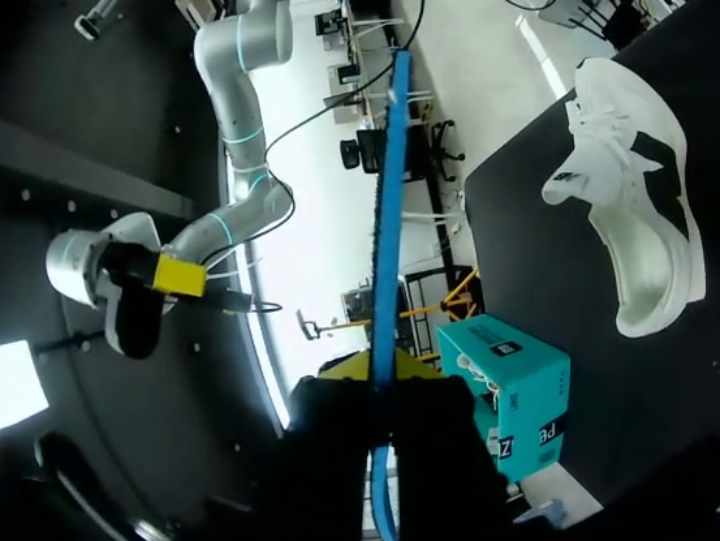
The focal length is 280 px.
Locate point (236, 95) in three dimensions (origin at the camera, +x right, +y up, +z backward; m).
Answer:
(-0.242, 0.324, -0.405)

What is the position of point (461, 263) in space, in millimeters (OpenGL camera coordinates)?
(1189, 69, -3073)

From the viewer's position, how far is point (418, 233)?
10.794 ft

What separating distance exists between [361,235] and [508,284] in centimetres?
275.1

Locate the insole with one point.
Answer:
(386, 207)

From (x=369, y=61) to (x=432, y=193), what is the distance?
2106 mm

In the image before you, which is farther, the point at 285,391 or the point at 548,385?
the point at 285,391

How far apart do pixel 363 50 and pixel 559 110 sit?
396.7 centimetres

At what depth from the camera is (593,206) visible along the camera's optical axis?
17.8cm

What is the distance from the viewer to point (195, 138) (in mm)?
3075

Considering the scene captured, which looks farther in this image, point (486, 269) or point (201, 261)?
point (486, 269)

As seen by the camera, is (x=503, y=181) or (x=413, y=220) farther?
(x=413, y=220)

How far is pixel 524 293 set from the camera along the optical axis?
51.8 cm

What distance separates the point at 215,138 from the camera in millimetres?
3046

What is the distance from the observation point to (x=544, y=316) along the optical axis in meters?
0.445

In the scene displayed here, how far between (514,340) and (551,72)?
1331 mm

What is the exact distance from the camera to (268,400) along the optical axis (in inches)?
124.04

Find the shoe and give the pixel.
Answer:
(633,220)

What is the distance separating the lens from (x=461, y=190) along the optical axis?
8.386 ft
